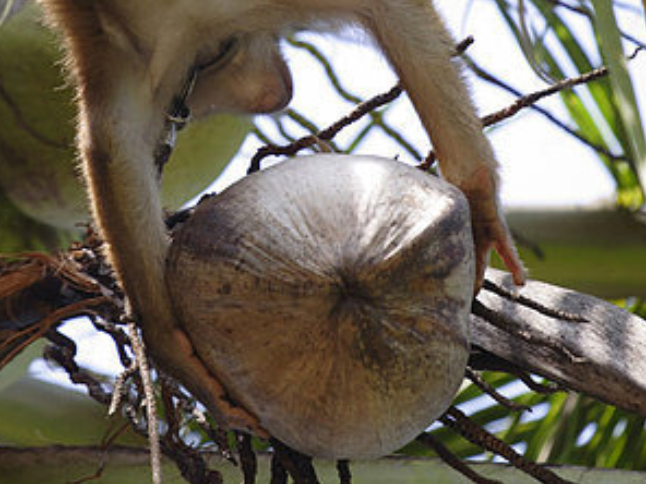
the green coconut at (51, 116)–the light brown coconut at (330, 299) distance: 62 cm.
width (the light brown coconut at (330, 299)): 19 cm.
measured depth of the green coconut at (51, 116): 212 cm.
